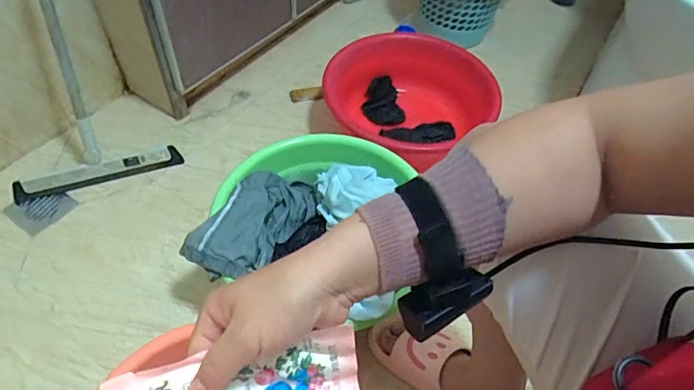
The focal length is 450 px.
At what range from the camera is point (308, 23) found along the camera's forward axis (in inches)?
47.46

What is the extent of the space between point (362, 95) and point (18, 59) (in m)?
0.664

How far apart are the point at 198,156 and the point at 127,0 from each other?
12.35 inches

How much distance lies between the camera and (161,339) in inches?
23.99

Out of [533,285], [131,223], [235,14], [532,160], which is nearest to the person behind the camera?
[532,160]

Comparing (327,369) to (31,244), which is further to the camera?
(31,244)

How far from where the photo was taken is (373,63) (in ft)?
3.304

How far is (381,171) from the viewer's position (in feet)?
2.657

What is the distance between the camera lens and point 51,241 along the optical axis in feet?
2.672

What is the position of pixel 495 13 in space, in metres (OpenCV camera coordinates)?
(0.375, -0.460, 1.143)

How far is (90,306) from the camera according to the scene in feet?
2.437

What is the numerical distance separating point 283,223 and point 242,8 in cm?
54.1

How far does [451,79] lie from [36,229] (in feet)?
2.896

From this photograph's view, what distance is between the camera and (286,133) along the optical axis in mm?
1018

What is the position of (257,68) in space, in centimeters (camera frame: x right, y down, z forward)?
(-22.1, -31.3, 111.8)

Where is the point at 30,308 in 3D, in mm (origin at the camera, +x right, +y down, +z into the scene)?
(-517, 185, 738)

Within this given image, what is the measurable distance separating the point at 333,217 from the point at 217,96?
504 mm

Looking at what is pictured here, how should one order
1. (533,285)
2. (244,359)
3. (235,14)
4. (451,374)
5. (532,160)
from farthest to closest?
1. (235,14)
2. (451,374)
3. (533,285)
4. (532,160)
5. (244,359)

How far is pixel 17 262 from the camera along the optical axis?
30.92 inches

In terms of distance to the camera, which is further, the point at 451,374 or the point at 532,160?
the point at 451,374

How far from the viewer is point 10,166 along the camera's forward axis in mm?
904

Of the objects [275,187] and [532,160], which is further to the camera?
[275,187]

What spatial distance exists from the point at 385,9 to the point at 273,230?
2.667 feet
